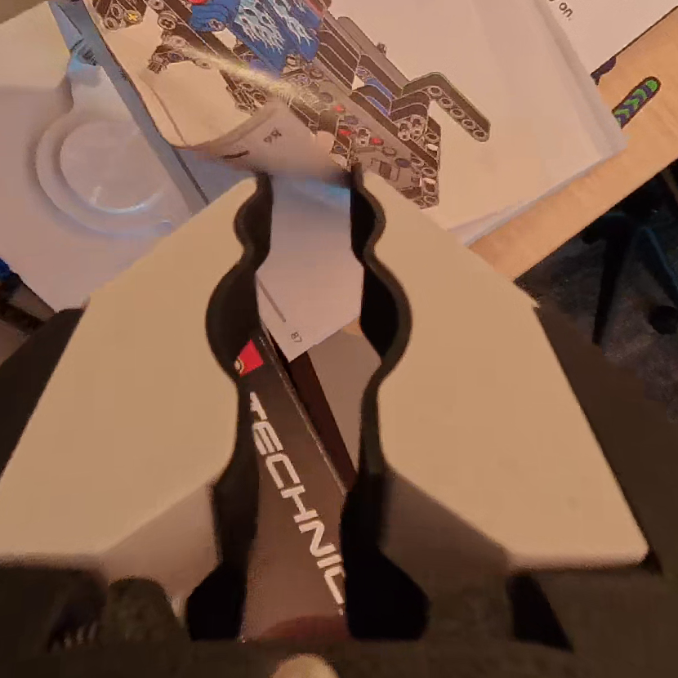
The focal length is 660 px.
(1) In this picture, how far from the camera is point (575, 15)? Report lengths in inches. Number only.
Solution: 8.1
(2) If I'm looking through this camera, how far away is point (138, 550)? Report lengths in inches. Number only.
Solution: 2.7
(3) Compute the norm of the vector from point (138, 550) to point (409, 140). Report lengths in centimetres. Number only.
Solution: 15.8
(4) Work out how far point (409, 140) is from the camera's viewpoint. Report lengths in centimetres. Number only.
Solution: 19.6
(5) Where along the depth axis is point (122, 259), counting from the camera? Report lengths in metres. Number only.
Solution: 0.372
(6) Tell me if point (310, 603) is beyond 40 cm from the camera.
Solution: no
